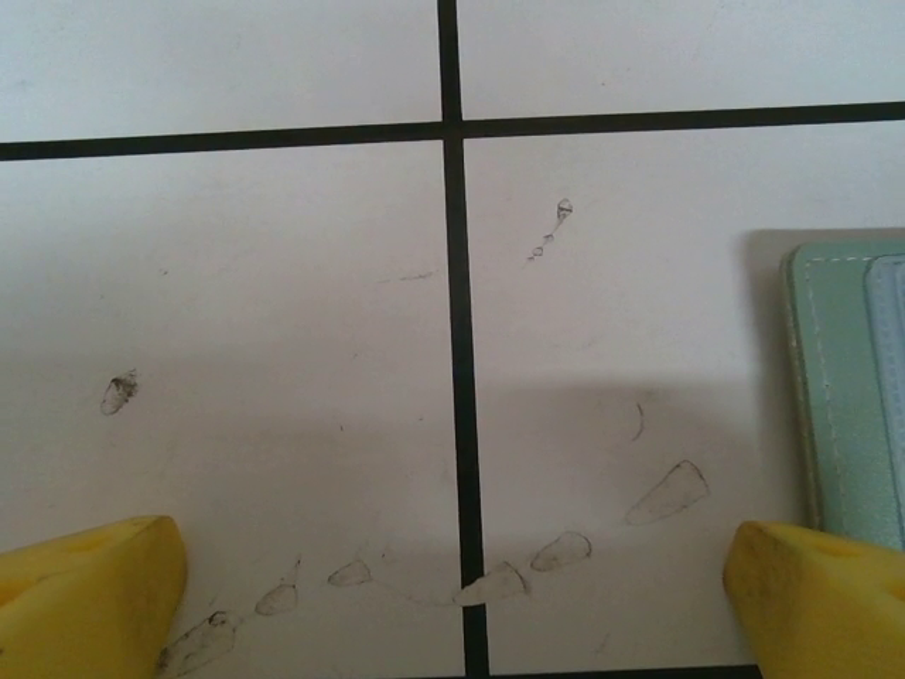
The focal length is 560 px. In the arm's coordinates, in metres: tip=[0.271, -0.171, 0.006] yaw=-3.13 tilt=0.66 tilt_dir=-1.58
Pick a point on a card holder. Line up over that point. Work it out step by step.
Card holder: at (835, 384)
Spot straight below the gripper: (458, 545)
Gap right in the image ≈ 0.063 m
Gap up in the image ≈ 0.026 m
Image right, in the arm's axes = (cos(yaw), sin(yaw)) = (cos(-3.13), sin(-3.13)) = (-1.000, -0.012)
Image up, in the arm's axes = (-sin(yaw), cos(yaw)) = (0.012, -1.000)
Move = gap right × image right + gap up × image up = 0.063 × (-1.000, -0.012) + 0.026 × (0.012, -1.000) = (-0.063, -0.027) m
Target = tip + move = (0.271, -0.171) + (-0.063, -0.027) = (0.208, -0.198) m
Length of the move = √((-0.063)² + (-0.027)²) = 0.069 m
Already lined up (within 0.02 m)? 0.069 ≥ 0.02, so no
